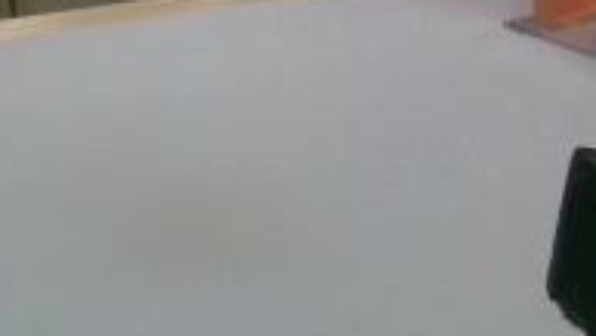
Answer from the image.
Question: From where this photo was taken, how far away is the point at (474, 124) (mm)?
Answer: Roughly 367 mm.

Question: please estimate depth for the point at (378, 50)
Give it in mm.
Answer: The camera is 444 mm from the point at (378, 50).

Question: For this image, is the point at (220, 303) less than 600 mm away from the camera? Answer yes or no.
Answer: Yes.

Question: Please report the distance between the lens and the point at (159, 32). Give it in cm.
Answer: Maybe 44 cm.

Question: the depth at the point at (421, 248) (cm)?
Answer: I'd estimate 27 cm.

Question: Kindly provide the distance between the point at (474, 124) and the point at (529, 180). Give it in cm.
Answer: Just about 5 cm.

